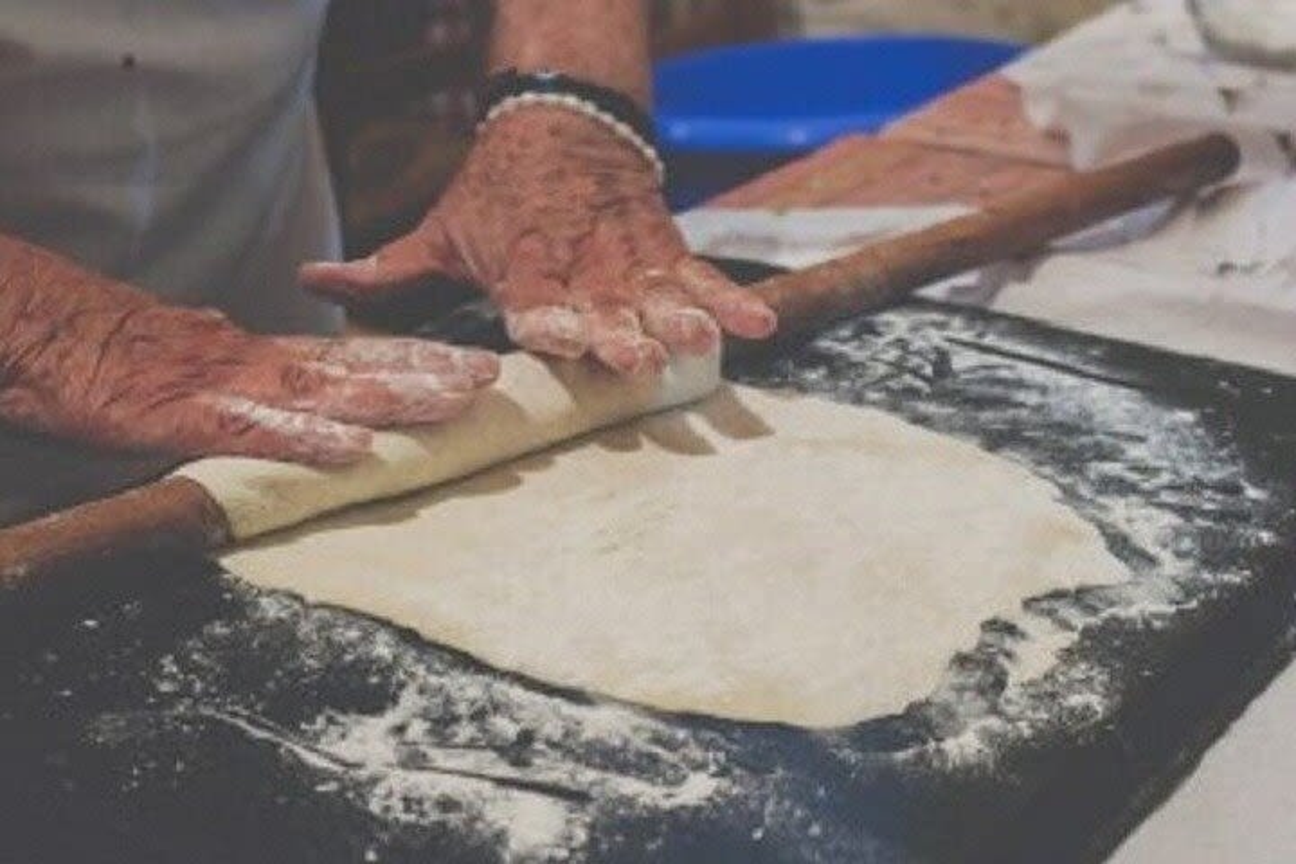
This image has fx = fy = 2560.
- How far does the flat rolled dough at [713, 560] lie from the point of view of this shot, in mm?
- 920 mm
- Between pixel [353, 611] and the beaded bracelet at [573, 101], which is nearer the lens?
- Pixel [353, 611]
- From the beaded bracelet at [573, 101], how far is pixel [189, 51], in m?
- 0.167 m
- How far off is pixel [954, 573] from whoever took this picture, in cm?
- 91.4 cm
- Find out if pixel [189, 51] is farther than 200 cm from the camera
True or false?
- False
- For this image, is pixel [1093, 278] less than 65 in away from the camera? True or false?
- True
